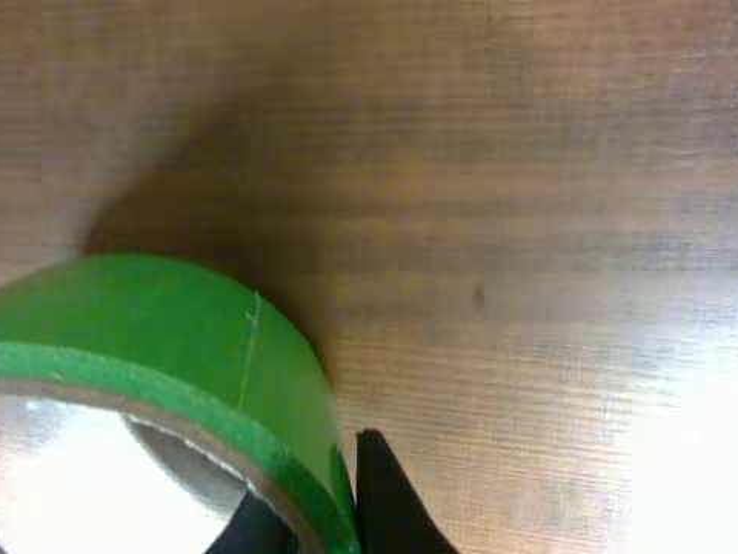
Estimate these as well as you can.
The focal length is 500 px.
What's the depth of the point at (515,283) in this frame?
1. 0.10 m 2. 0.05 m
1
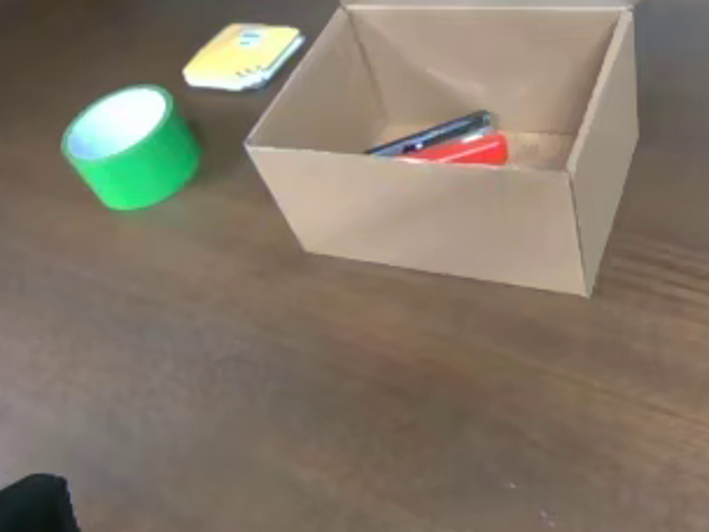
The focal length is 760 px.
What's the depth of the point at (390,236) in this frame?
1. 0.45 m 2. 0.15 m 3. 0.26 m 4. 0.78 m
1
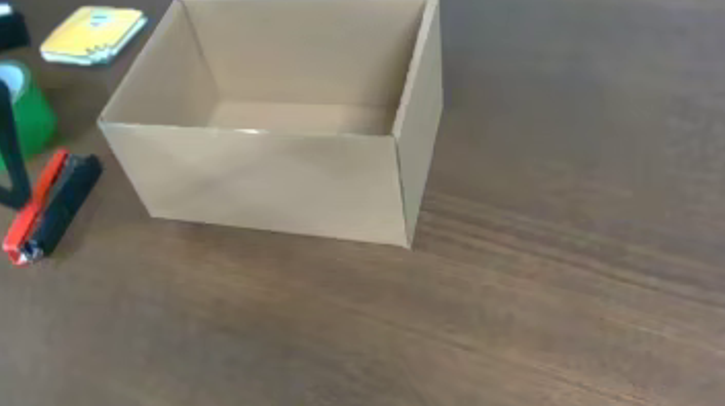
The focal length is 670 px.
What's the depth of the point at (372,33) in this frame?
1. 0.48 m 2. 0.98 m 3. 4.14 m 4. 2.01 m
1
